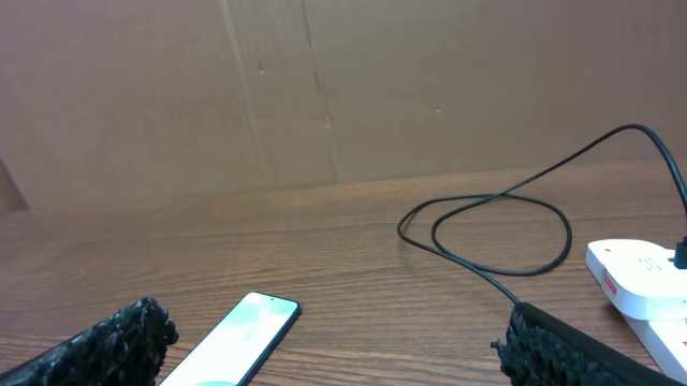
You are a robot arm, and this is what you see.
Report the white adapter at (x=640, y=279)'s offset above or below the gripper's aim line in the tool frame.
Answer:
Move 0.098 m down.
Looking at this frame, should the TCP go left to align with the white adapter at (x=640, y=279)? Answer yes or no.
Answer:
no
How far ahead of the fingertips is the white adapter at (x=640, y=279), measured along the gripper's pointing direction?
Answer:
0.140 m more.
